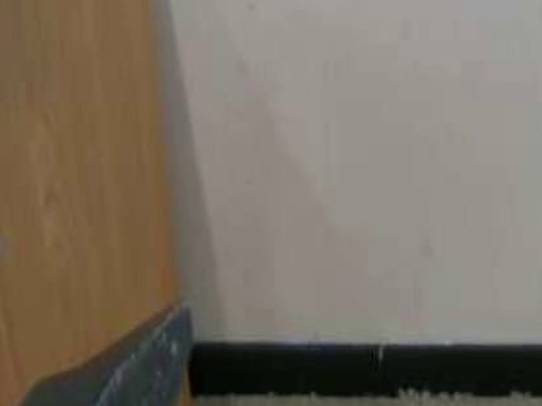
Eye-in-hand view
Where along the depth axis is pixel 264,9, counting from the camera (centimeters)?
65.0 centimeters

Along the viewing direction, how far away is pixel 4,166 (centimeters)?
42.0 centimeters

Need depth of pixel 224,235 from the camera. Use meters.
0.738 meters

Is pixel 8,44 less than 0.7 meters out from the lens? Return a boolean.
True

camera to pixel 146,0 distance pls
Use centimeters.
63.1 centimeters

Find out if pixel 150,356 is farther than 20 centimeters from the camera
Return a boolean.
False

